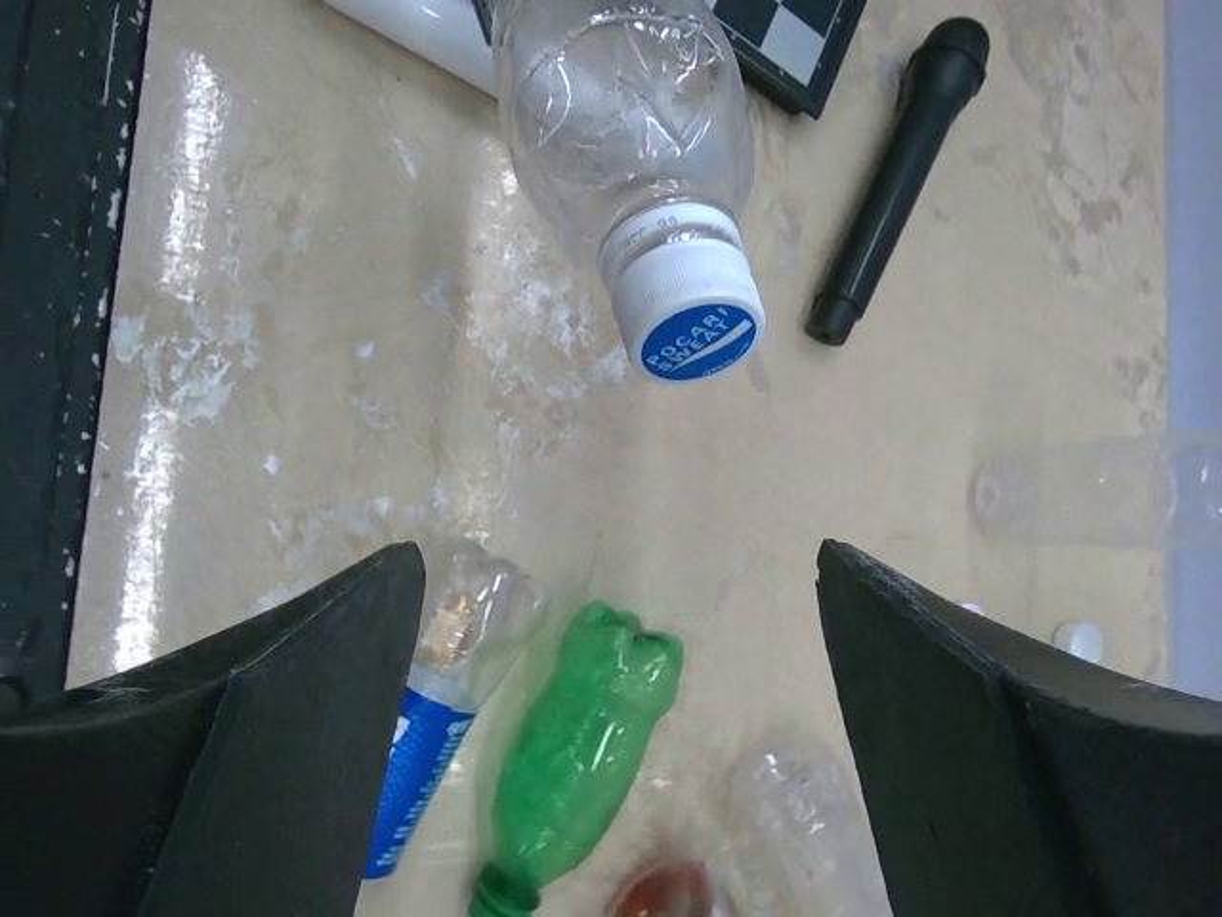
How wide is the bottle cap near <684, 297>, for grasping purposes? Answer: Around 1.1 inches.
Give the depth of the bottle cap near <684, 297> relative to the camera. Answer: Around 5.8 inches.
